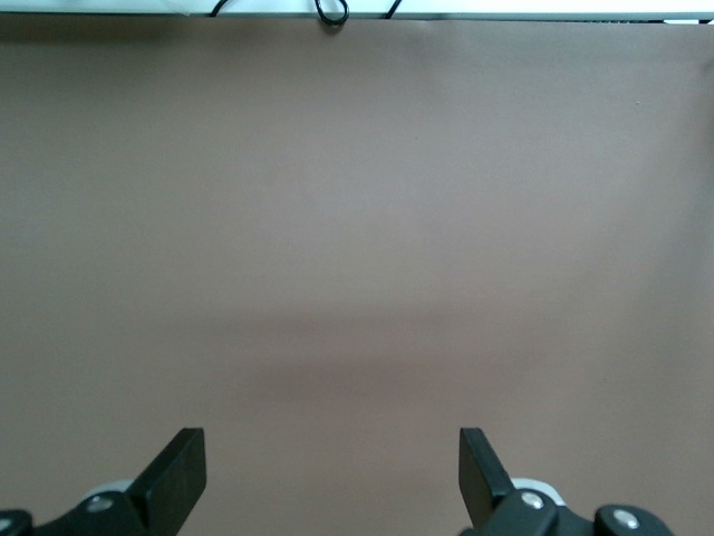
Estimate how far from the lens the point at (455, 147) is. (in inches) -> 22.6
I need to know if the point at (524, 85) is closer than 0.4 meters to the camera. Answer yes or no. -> no
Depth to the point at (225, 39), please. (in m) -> 0.559
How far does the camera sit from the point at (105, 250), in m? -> 0.570
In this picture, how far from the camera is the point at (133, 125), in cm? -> 56.2
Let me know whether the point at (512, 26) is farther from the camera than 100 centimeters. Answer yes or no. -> no
